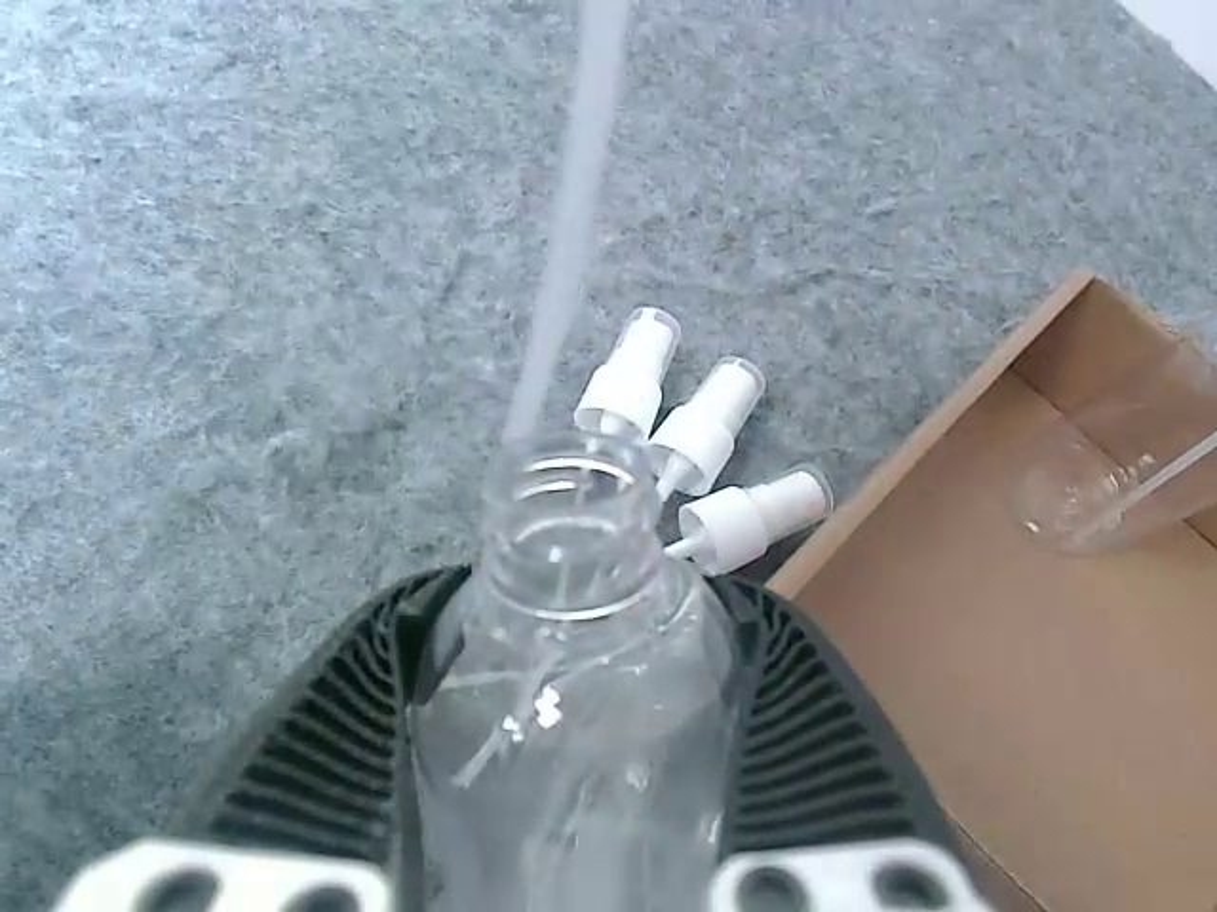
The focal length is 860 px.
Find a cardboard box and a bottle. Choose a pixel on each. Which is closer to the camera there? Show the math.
Cardboard box: at (1046, 683), depth ≈ 26.0 cm
Bottle: at (573, 736), depth ≈ 10.8 cm
Compare the depths: 10.8 < 26.0
Answer: bottle
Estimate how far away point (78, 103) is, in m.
0.290
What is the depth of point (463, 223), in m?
0.295
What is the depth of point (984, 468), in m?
0.284
